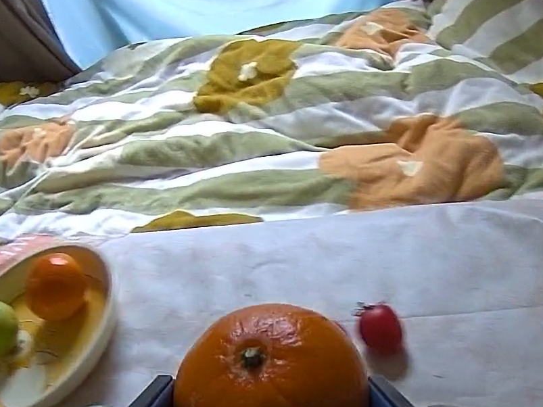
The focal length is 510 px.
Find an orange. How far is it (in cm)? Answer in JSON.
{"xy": [272, 389], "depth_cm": 11.3}
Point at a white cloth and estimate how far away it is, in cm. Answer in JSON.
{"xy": [482, 285], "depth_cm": 34.7}
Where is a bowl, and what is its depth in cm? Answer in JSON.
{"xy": [16, 386], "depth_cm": 40.2}
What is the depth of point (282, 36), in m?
1.188
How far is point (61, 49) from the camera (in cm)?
153.1
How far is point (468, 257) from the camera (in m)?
0.368
